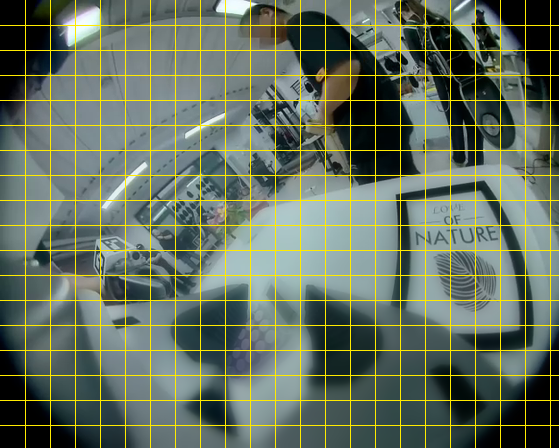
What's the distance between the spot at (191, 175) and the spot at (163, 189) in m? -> 1.08 metres
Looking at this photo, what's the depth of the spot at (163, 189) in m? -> 3.37 metres
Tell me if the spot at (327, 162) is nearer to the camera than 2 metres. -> No
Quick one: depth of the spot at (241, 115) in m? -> 3.76 metres
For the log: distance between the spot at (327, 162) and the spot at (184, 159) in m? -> 4.46 metres
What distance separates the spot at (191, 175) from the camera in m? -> 3.95 metres
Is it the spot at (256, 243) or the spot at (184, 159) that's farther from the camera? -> The spot at (184, 159)
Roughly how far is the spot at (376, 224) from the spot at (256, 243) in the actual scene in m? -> 0.33 metres
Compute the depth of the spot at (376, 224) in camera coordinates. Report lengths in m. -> 0.19 metres
